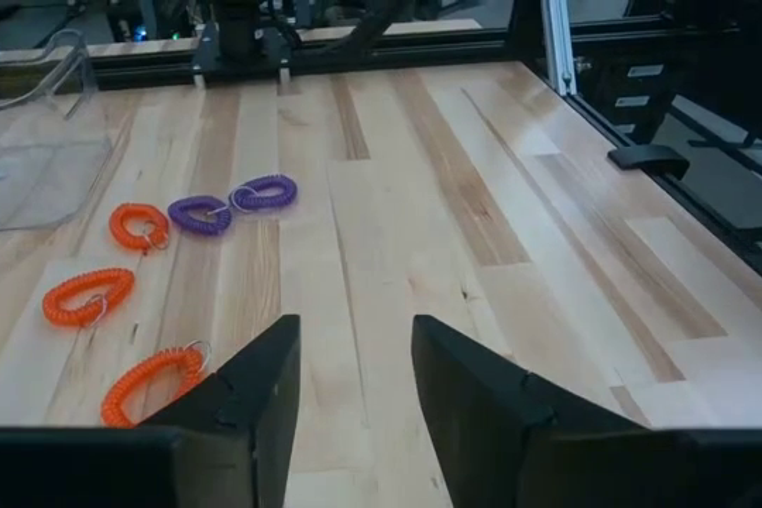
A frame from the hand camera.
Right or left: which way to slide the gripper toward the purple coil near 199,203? Left
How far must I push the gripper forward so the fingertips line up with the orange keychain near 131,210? 27.6 cm
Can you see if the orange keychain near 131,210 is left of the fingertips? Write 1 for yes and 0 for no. 1
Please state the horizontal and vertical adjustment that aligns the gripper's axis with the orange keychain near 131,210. 16.7 cm to the left and 3.8 cm down
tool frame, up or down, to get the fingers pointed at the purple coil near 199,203 Down
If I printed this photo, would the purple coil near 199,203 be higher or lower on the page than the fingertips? Higher
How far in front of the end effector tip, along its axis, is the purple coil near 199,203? 28.3 cm
